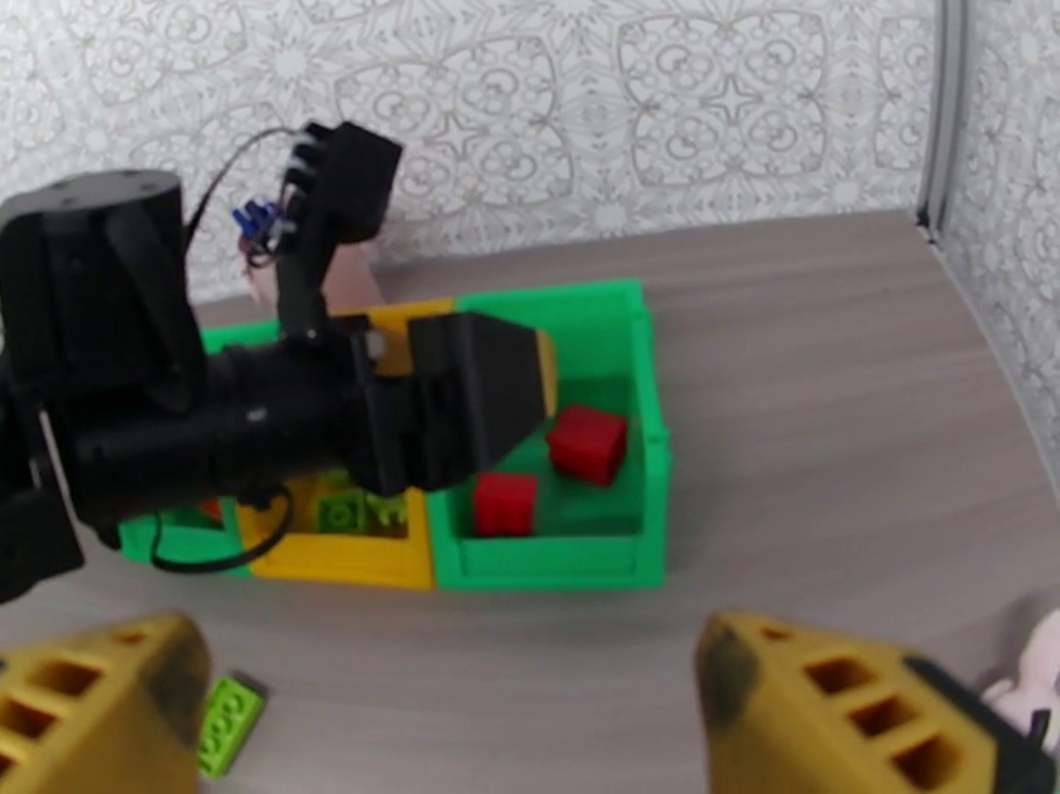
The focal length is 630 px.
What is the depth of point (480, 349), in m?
0.222
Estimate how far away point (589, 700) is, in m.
0.276
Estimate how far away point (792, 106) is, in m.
0.453
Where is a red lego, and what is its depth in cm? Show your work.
Location: (589, 440)
Opposite edges: (548, 433), (625, 454)
Apparent size = √((625 - 548)² + (454 - 433)²) = 80 px
Physical size ≈ 4.8 cm
Distance from the camera = focal length × physical size / apparent size = 630 × 4.8 / 80 = 37.8 cm
